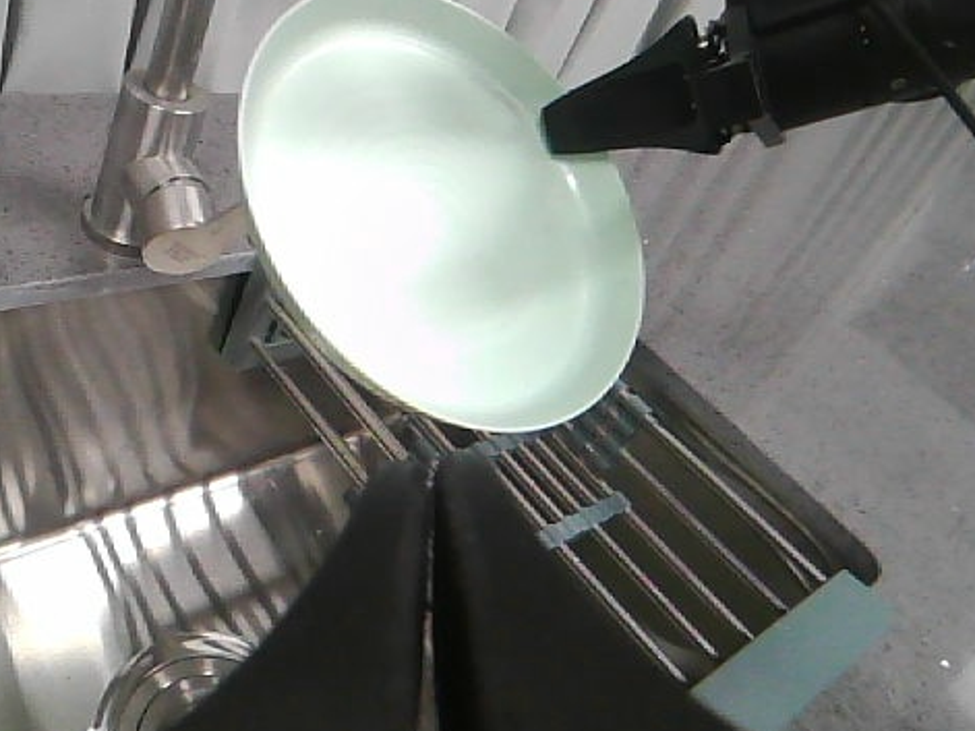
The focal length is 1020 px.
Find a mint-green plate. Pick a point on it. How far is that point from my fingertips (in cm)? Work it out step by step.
Where the fingertips would meet: at (426, 544), depth ≈ 12.0 cm
Mint-green plate: at (458, 264), depth ≈ 40.2 cm
Forward = object depth - fingertip depth = 40.2 - 12.0 = 28.2 cm
Right of the fingertips ≈ 1.3 cm
Down from the fingertips ≈ -4.0 cm
Straight-line distance = sqrt(forward^2 + right^2 + down^2) = sqrt(28.2^2 + 1.3^2 + (-4.0)^2) = 28.5 cm
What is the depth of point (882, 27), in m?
0.370
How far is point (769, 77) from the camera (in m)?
0.388
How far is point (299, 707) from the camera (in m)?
0.069
